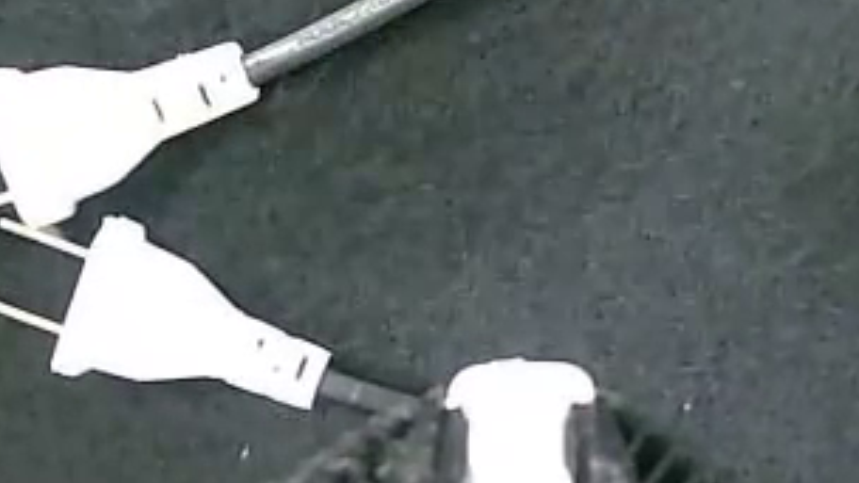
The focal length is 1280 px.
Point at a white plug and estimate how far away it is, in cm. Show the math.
Position in the image: (69, 131)
Edges: (72, 68), (86, 197)
Apparent size = sqrt((86 - 72)^2 + (197 - 68)^2) = 130 px
Physical size ≈ 1.9 cm
Distance from the camera = focal length * physical size / apparent size = 1280 * 1.9 / 130 = 18.7 cm
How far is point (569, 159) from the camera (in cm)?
19.2
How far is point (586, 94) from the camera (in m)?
0.190
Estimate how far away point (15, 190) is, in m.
0.188
